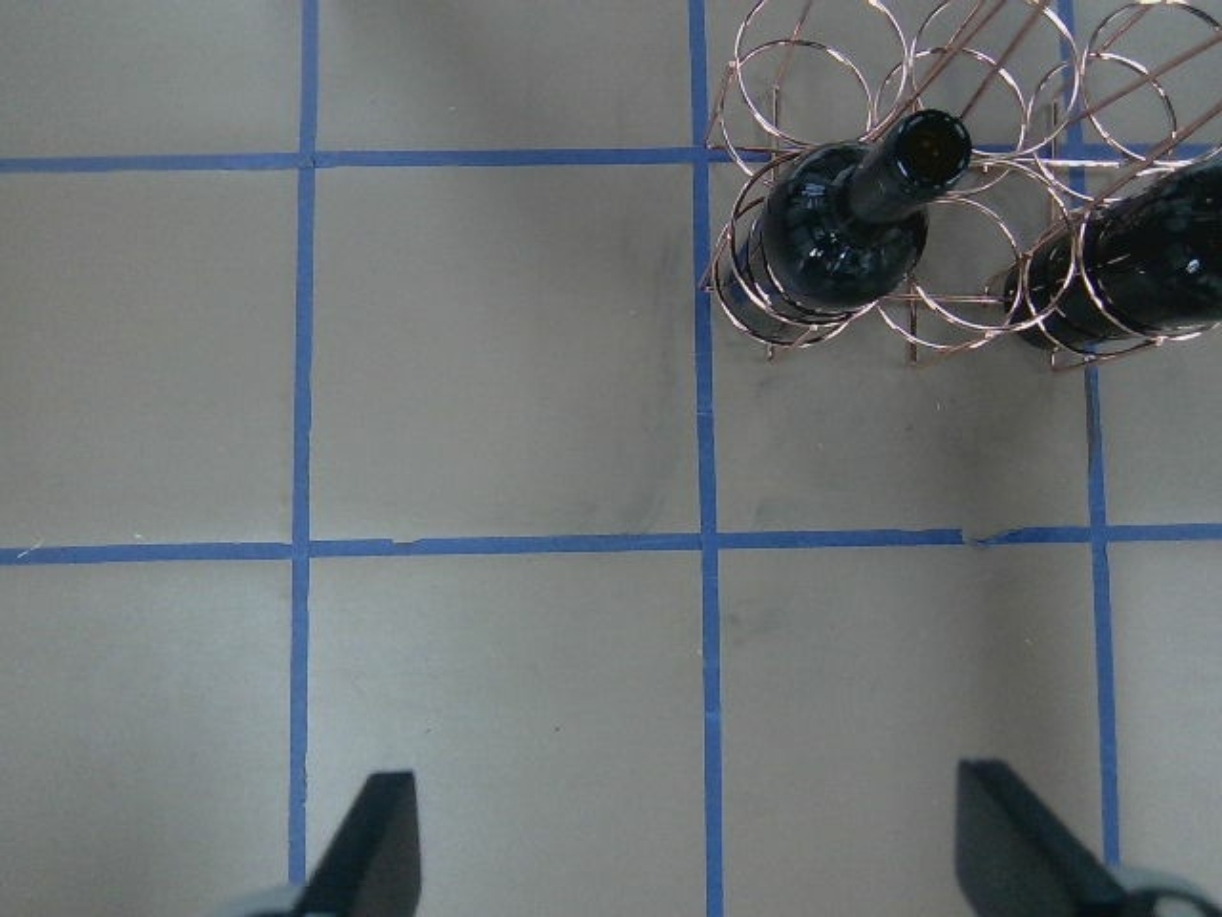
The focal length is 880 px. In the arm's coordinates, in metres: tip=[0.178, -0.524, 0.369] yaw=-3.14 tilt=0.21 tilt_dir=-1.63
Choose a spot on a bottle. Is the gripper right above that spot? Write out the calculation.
Bottle: at (833, 243)
Going straight down, the gripper lands at: (631, 626)
Gap right in the picture ≈ 0.081 m
Gap up in the picture ≈ 0.168 m
Picture right, in the arm's axes = (cos(yaw), sin(yaw)) = (cos(-3.14), sin(-3.14)) = (-1.000, -0.002)
Picture up, in the arm's axes = (-sin(yaw), cos(yaw)) = (0.002, -1.000)
Move = gap right × picture right + gap up × picture up = 0.081 × (-1.000, -0.002) + 0.168 × (0.002, -1.000) = (-0.081, -0.168) m
New position = tip + move = (0.178, -0.524) + (-0.081, -0.168) = (0.097, -0.692) m
Length of the move = √((-0.081)² + (-0.168)²) = 0.187 m
Lined up (within 0.02 m)? 0.187 ≥ 0.02, so no
